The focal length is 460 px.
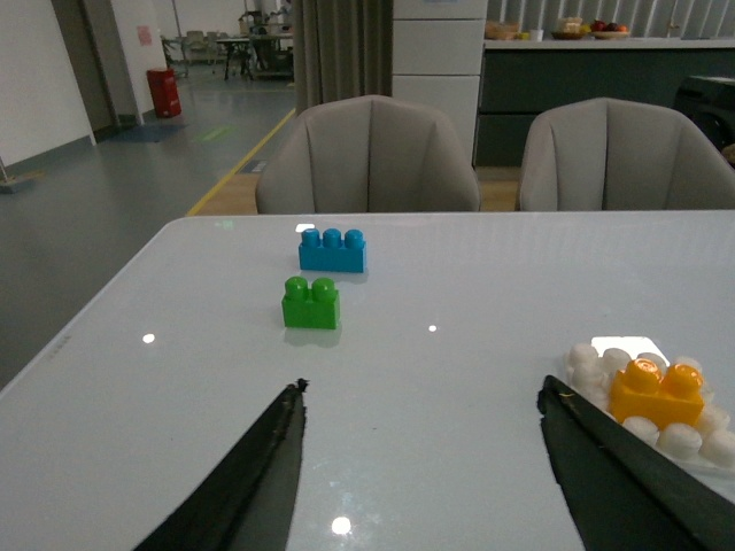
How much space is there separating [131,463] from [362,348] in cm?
25.3

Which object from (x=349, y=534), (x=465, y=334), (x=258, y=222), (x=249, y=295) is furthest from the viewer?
(x=258, y=222)

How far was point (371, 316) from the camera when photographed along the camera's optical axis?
0.584 metres

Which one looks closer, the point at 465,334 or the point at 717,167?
the point at 465,334

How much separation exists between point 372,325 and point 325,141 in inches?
22.57

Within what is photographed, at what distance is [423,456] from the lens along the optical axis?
0.396m

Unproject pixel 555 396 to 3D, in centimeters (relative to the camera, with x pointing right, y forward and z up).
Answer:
(3.8, 9.2, -2.3)

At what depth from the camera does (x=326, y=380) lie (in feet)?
1.585

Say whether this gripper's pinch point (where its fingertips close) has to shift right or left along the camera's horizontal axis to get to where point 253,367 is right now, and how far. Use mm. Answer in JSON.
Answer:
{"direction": "left", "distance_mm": 135}

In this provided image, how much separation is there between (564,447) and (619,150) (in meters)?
1.113

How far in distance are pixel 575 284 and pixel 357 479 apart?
1.449 ft

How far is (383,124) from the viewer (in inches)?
38.86

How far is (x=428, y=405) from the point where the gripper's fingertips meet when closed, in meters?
0.364

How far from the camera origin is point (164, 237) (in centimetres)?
81.4

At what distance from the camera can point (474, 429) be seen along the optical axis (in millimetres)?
420

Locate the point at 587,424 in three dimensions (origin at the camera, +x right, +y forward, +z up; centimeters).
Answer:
(3.9, 8.1, -2.5)

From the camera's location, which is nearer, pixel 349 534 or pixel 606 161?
pixel 349 534

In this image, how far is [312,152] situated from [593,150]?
62.5cm

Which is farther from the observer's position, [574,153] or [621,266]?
[574,153]

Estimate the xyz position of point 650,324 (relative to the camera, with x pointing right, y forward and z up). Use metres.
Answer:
(0.349, 0.562, -0.051)

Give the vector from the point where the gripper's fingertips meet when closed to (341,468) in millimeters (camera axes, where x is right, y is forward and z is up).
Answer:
(-31, 285, -136)

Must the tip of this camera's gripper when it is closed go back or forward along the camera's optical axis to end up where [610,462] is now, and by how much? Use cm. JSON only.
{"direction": "back", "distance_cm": 2.8}

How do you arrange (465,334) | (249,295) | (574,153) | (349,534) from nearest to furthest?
(349,534), (465,334), (249,295), (574,153)

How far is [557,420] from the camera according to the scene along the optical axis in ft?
0.296

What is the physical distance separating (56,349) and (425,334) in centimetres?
43.8

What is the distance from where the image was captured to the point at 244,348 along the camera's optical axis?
533 millimetres

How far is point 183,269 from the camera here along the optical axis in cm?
70.8
